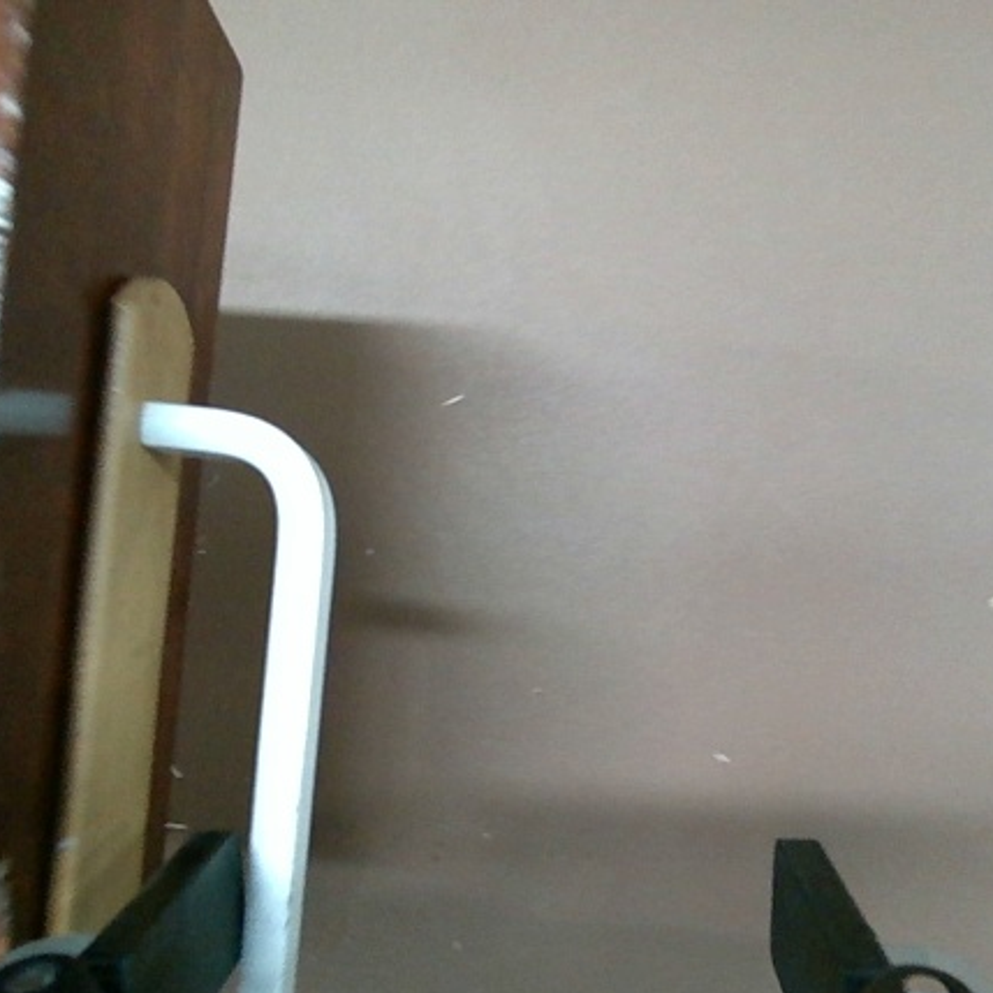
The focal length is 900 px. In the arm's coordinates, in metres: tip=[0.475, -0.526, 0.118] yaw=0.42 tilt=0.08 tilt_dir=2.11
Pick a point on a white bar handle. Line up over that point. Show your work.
White bar handle: pixel (188, 429)
Where the gripper would land: (521, 756)
Gap right in the image ≈ -0.044 m
Gap up in the image ≈ 0.084 m
Image right, in the arm's axes = (cos(yaw), sin(yaw)) = (cos(0.42), sin(0.42)) = (0.913, 0.408)
Image up, in the arm's axes = (-sin(yaw), cos(yaw)) = (-0.408, 0.913)
Move = gap right × image right + gap up × image up = -0.044 × (0.913, 0.408) + 0.084 × (-0.408, 0.913) = (-0.074, 0.059) m
Goal = tip + move = (0.475, -0.526) + (-0.074, 0.059) = (0.401, -0.467) m
Distance to move = √((-0.074)² + 0.059²) = 0.095 m
Lined up to begin with (within 0.02 m)? 0.095 ≥ 0.02, so no
